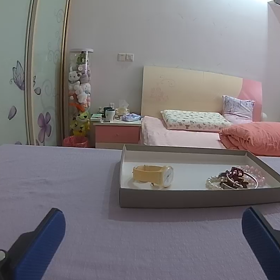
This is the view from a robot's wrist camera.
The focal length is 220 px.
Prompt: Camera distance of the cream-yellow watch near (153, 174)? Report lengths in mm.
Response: 373 mm

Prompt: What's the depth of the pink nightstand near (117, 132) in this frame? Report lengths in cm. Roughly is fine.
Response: 208 cm

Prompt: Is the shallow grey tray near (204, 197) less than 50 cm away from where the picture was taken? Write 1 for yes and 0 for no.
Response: 1

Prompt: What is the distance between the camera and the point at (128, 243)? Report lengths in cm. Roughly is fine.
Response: 25 cm

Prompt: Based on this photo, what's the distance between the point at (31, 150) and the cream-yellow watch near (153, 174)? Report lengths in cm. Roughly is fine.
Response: 35 cm

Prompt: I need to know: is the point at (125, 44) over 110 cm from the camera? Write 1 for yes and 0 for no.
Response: 1

